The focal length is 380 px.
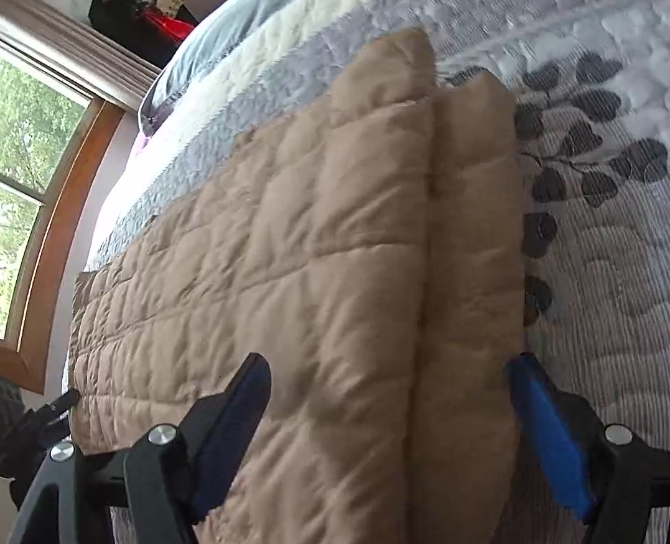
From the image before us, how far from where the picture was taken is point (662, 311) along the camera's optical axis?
8.7cm

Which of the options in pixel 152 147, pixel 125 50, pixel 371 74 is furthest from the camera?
pixel 125 50

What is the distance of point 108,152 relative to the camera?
166.2cm

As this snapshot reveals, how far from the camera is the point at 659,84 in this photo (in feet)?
0.334

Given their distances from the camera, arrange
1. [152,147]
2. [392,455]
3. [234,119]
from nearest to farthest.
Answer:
[392,455], [234,119], [152,147]

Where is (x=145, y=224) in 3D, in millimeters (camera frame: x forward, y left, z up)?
(466, 256, 62)

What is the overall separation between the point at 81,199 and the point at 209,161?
1618mm

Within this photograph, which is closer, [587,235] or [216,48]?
[587,235]

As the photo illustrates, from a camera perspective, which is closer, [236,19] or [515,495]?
[515,495]

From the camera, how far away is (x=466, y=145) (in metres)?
0.132

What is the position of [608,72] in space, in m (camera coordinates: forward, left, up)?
(0.120, -0.118, 0.090)

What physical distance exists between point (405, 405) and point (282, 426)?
46 mm

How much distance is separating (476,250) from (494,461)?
68 mm

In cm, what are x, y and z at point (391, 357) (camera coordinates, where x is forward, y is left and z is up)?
(10.7, -1.6, -2.4)

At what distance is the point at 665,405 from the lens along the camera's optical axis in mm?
78

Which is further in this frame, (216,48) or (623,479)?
(216,48)

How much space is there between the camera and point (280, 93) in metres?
0.311

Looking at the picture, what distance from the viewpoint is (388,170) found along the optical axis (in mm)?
125

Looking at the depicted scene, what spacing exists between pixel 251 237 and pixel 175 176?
313mm

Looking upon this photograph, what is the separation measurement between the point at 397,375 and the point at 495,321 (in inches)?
1.38

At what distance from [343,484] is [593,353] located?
8.8cm

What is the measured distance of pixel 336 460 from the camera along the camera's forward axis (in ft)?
0.338

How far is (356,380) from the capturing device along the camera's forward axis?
0.107 m
